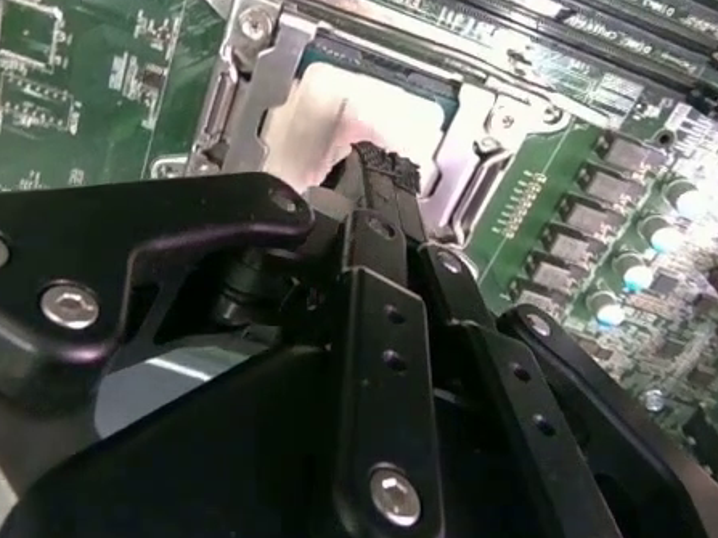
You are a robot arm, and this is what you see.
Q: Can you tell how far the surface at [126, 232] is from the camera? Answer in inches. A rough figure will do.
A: 3 inches
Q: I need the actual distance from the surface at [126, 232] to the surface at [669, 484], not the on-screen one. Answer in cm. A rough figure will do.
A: 8 centimeters
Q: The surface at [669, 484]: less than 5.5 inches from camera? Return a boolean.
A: True
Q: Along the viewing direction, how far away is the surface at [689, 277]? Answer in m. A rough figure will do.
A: 0.20 meters
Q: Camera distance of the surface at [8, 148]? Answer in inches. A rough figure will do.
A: 7 inches
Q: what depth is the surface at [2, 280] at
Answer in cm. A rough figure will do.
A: 7 centimeters
